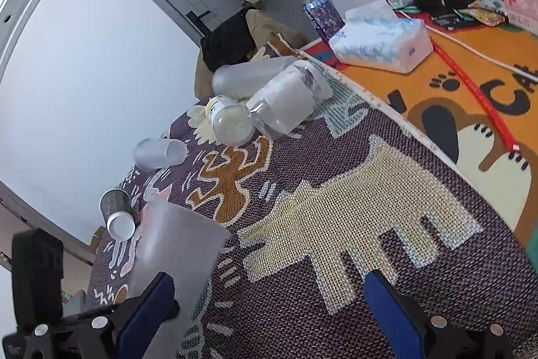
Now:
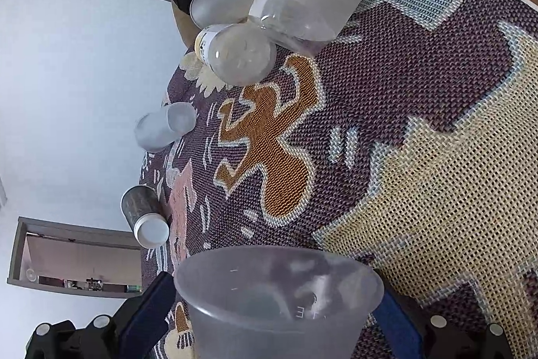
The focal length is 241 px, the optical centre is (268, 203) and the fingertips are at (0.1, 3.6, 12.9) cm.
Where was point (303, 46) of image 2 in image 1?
[269, 133]
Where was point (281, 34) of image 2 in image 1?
[258, 123]
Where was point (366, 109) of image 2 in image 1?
[285, 174]
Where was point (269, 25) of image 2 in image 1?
[253, 116]
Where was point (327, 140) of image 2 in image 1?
[260, 186]
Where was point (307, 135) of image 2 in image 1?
[252, 183]
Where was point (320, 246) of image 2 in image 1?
[239, 238]
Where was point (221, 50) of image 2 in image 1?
[223, 119]
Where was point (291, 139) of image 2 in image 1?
[243, 184]
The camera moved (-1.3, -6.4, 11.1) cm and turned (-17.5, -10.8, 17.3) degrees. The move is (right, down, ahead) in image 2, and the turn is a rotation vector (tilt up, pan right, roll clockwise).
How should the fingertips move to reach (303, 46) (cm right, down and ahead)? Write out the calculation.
Match in image 1: (269, 133)
Lens distortion: too large to triangulate
Estimated depth ≈ 14.8 cm
Right of the camera ≈ 2.6 cm
Down from the camera ≈ -11.5 cm
Offset = (right, down, depth) - fingertips = (2.6, -11.5, 14.8) - (0.1, 3.6, 12.9) = (2.5, -15.1, 1.9) cm
Between the fingers? no
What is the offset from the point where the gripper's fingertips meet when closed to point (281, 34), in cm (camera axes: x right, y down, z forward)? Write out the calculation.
Match in image 1: (258, 123)
Lens distortion: too large to triangulate
Estimated depth ≈ 13.6 cm
Right of the camera ≈ 0.9 cm
Down from the camera ≈ -11.6 cm
Offset = (right, down, depth) - fingertips = (0.9, -11.6, 13.6) - (0.1, 3.6, 12.9) = (0.8, -15.2, 0.7) cm
Between the fingers? no
